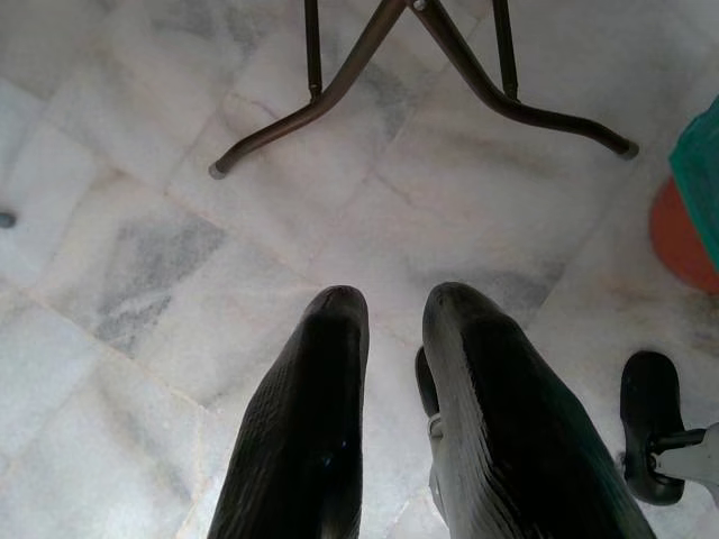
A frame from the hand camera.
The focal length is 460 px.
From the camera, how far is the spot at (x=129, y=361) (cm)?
67.7cm
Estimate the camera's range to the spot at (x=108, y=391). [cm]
67.5cm
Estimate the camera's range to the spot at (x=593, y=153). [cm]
64.7cm
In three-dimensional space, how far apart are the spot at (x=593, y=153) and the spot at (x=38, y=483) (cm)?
92.9cm
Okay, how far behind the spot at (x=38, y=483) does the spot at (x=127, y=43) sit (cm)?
12.4cm
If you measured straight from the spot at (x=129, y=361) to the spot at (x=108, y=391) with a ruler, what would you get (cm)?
5.4cm
